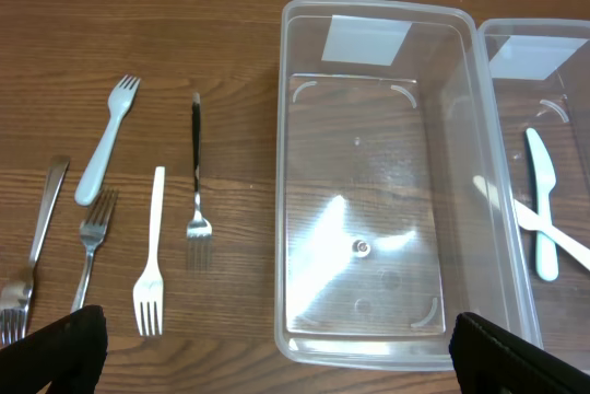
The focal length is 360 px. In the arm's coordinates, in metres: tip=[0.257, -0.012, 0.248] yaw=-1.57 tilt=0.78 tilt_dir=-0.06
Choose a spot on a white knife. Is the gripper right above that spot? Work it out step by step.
White knife: at (545, 178)
Where the gripper would land: (262, 317)
Offset right in the image ≈ 0.308 m
Offset up in the image ≈ 0.148 m
Image right, in the arm's axes = (cos(yaw), sin(yaw)) = (cos(-1.57), sin(-1.57)) = (0.001, -1.000)
Image up, in the arm's axes = (-sin(yaw), cos(yaw)) = (1.000, 0.001)
Move = offset right · image right + offset up · image up = 0.308 · (0.001, -1.000) + 0.148 · (1.000, 0.001) = (0.148, -0.308) m
Goal = tip + move = (0.257, -0.012) + (0.148, -0.308) = (0.405, -0.320) m
Length of the move = √(0.148² + (-0.308)²) = 0.342 m
Lined up (within 0.02 m)? 0.342 ≥ 0.02, so no
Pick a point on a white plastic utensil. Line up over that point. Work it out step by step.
White plastic utensil: at (122, 93)
Where the gripper would land: (262, 317)
Offset right in the image ≈ -0.163 m
Offset up in the image ≈ 0.235 m
Image right, in the arm's axes = (cos(yaw), sin(yaw)) = (cos(-1.57), sin(-1.57)) = (0.001, -1.000)
Image up, in the arm's axes = (-sin(yaw), cos(yaw)) = (1.000, 0.001)
Move = offset right · image right + offset up · image up = -0.163 · (0.001, -1.000) + 0.235 · (1.000, 0.001) = (0.235, 0.163) m
Goal = tip + move = (0.257, -0.012) + (0.235, 0.163) = (0.492, 0.151) m
Length of the move = √(0.235² + 0.163²) = 0.286 m
Lined up to begin with (within 0.02 m)? 0.286 ≥ 0.02, so no
